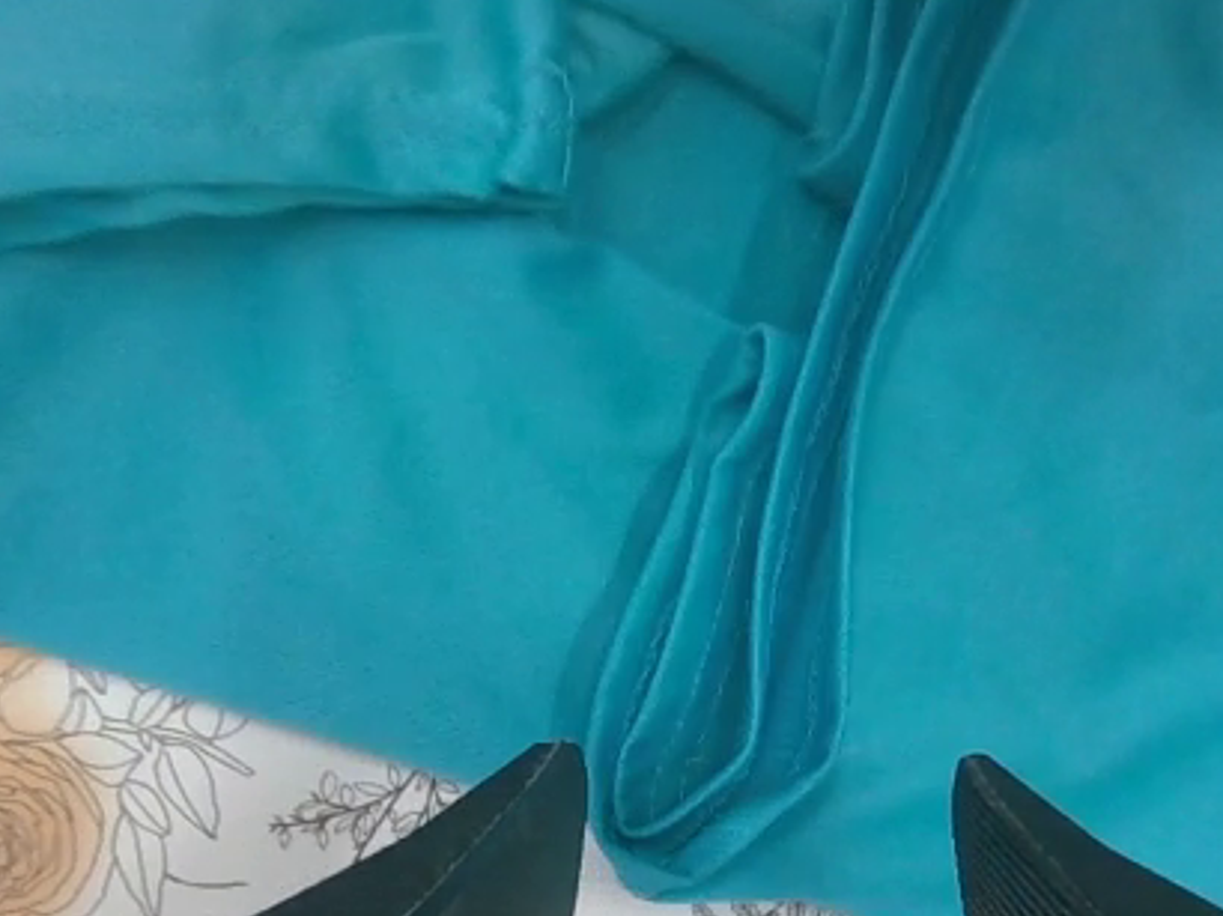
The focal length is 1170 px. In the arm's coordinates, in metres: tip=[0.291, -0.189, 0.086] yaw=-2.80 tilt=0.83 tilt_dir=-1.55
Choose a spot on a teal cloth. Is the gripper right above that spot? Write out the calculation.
Teal cloth: pixel (735, 625)
Where the gripper would land: (653, 701)
Gap right in the image ≈ 0.015 m
Gap up in the image ≈ 0.013 m
Image right, in the arm's axes = (cos(yaw), sin(yaw)) = (cos(-2.80), sin(-2.80)) = (-0.942, -0.335)
Image up, in the arm's axes = (-sin(yaw), cos(yaw)) = (0.335, -0.942)
Move = gap right × image right + gap up × image up = 0.015 × (-0.942, -0.335) + 0.013 × (0.335, -0.942) = (-0.010, -0.017) m
Goal = tip + move = (0.291, -0.189) + (-0.010, -0.017) = (0.281, -0.206) m
Length of the move = √((-0.010)² + (-0.017)²) = 0.01972 m
Lined up (within 0.02 m)? 0.01972 < 0.02, so yes
